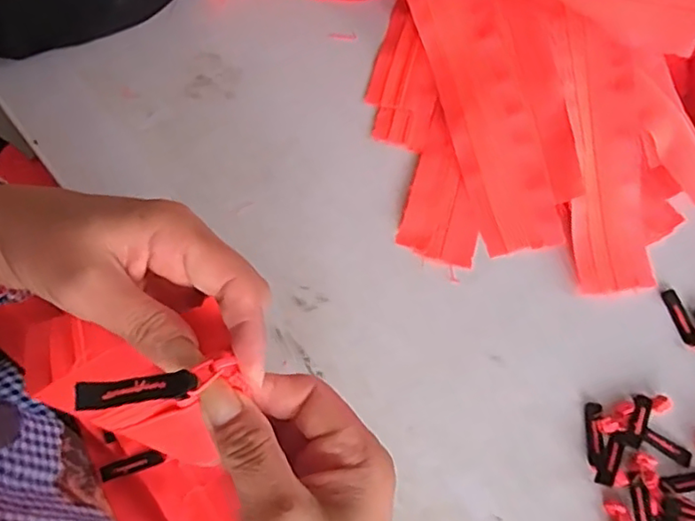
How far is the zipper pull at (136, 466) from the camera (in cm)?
44.7
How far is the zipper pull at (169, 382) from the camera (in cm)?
23.6
